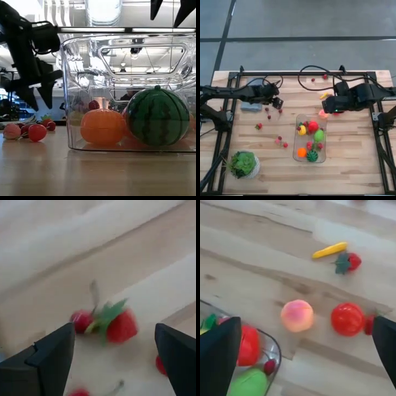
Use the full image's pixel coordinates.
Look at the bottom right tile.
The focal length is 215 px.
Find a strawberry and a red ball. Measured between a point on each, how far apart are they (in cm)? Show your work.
Strawberry: at (351, 260), depth ≈ 35.9 cm
Red ball: at (347, 319), depth ≈ 33.3 cm
Gap in the image plane ≈ 9.7 cm
Depth gap = 35.9 - 33.3 = 2.6 cm
Straight-line distance = √(gap in the image plane² + depth gap²) = √(9.7² + 2.6²) = 10.0 cm
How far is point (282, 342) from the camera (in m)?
0.369
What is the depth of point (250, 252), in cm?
40.8
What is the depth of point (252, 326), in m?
0.377
